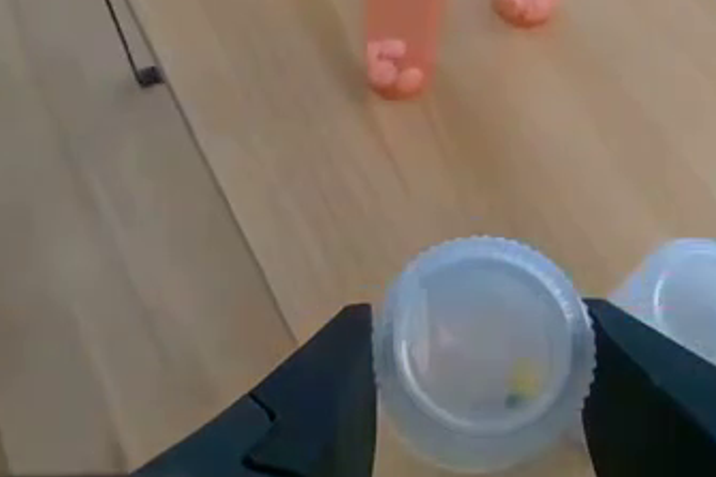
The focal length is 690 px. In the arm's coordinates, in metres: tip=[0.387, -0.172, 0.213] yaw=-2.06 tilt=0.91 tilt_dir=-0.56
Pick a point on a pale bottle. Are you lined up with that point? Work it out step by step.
Pale bottle: pixel (486, 351)
Where the gripper would land, going straight down: (482, 332)
Error right in the image ≈ -0.002 m
Error up in the image ≈ -0.008 m
Image right, in the arm's axes = (cos(yaw), sin(yaw)) = (cos(-2.06), sin(-2.06)) = (-0.470, -0.883)
Image up, in the arm's axes = (-sin(yaw), cos(yaw)) = (0.883, -0.470)
Move = error right × image right + error up × image up = -0.002 × (-0.470, -0.883) + (-0.008) × (0.883, -0.470) = (-0.006, 0.006) m
Goal = tip + move = (0.387, -0.172) + (-0.006, 0.006) = (0.381, -0.166) m
Distance to move = √((-0.006)² + 0.006²) = 0.008 m
Lined up (within 0.02 m)? 0.008 < 0.02, so yes
